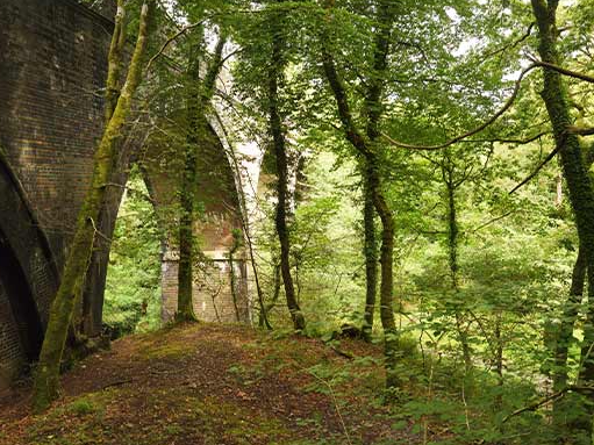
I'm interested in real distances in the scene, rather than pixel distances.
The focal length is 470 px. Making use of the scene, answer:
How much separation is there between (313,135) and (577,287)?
4.84m

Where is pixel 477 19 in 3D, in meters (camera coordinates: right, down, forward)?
(3.19, -3.59, 8.08)

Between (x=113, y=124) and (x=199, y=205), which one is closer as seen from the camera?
(x=113, y=124)

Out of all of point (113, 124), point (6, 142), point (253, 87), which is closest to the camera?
point (113, 124)

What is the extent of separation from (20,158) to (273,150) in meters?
4.02

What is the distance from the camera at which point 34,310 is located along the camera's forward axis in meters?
7.70

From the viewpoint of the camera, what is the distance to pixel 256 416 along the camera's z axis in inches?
228

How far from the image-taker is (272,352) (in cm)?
770

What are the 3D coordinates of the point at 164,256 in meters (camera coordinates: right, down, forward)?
(-3.57, 0.91, 12.97)

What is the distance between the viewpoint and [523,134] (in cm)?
772

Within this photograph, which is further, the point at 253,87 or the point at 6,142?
the point at 253,87

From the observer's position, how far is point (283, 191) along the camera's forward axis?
27.4ft

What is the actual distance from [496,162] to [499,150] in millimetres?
7234

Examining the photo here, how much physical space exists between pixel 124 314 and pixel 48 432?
11.0 meters

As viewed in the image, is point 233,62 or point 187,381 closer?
point 187,381

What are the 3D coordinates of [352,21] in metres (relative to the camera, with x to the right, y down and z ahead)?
(0.71, -2.53, 5.84)

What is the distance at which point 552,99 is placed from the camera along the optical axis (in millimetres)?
5211

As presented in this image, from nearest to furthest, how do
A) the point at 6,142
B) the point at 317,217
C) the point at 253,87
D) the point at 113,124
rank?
the point at 113,124 < the point at 6,142 < the point at 253,87 < the point at 317,217

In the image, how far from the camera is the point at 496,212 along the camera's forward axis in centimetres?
929

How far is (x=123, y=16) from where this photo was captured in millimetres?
6066

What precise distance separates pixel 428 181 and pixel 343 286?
524 centimetres

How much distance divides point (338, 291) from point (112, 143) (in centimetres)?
802

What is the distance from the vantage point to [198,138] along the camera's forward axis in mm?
8942
